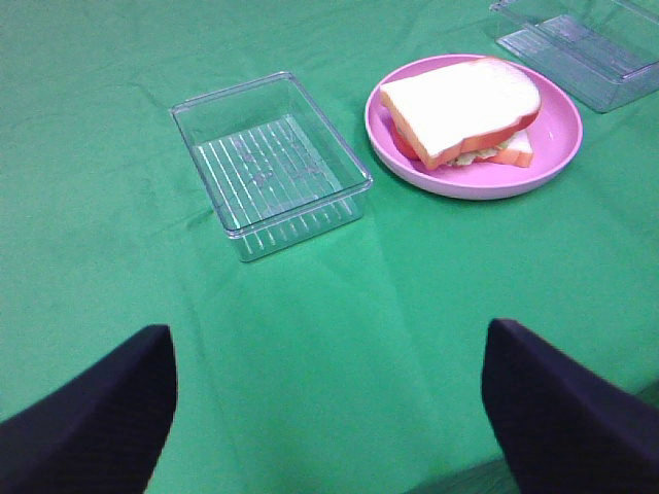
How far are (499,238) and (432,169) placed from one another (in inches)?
3.40

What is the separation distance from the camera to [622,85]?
0.53 metres

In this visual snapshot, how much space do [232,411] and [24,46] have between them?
23.69 inches

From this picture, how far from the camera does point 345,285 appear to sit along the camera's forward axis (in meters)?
0.42

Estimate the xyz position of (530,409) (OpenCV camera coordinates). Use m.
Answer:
(0.039, 0.035, 0.098)

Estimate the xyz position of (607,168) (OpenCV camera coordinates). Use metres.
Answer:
(0.272, -0.055, 0.499)

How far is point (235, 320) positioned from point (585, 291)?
28.2 cm

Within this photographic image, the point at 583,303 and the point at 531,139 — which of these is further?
the point at 531,139

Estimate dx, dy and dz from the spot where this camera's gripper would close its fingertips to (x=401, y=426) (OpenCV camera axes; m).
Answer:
(0.050, 0.107, 0.229)

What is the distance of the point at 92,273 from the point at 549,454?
42.7 centimetres

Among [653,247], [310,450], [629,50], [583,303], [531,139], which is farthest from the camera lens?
[629,50]

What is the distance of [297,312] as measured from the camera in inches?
16.10

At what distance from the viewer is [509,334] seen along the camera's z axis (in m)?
0.11

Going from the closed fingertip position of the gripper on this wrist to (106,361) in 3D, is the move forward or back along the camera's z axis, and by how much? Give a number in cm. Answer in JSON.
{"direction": "back", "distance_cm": 2.4}

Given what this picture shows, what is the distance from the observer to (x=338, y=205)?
44.2 centimetres

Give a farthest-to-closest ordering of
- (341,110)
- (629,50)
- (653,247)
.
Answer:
(629,50) > (341,110) > (653,247)

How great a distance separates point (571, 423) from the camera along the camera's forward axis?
0.08 meters

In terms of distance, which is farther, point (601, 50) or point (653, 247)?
point (601, 50)

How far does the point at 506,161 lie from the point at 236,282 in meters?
0.28

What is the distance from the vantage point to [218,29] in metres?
0.70

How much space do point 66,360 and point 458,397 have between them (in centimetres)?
29.4

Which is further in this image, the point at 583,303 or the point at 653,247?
the point at 653,247

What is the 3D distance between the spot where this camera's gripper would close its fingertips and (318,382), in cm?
26.4

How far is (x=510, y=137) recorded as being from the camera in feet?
1.58

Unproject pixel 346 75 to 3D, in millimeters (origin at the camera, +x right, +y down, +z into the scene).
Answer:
(23, -181, 619)

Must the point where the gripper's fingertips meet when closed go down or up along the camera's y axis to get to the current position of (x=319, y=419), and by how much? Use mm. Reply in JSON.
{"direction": "down", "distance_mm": 104}

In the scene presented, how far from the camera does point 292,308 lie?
0.41 meters
